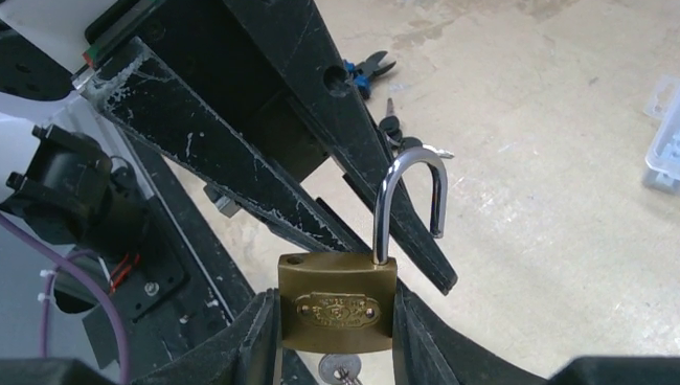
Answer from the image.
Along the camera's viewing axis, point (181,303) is 43.9 cm out.
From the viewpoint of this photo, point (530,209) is 38.1 cm away.
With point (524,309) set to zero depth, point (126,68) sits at -22.6 cm.
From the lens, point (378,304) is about 13.9 cm away.
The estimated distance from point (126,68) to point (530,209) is 34.4 cm.
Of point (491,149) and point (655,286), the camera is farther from point (491,149).
